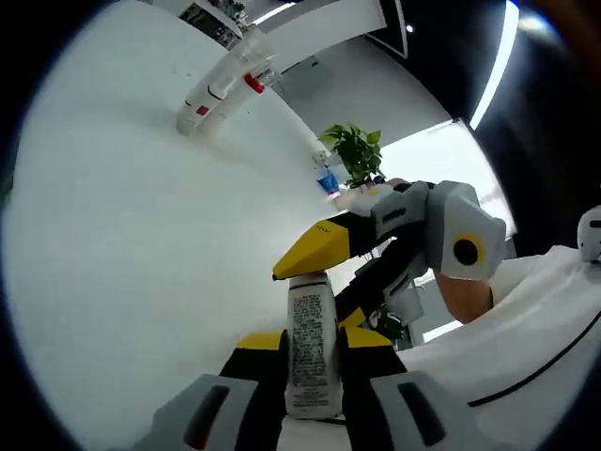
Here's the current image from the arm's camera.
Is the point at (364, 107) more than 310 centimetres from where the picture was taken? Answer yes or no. no
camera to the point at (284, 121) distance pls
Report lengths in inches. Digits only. 27
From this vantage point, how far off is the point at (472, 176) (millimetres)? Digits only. 1734
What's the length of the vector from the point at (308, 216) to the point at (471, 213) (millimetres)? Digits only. 416
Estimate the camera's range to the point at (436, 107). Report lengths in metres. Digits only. 1.79
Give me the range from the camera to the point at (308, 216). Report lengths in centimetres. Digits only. 50
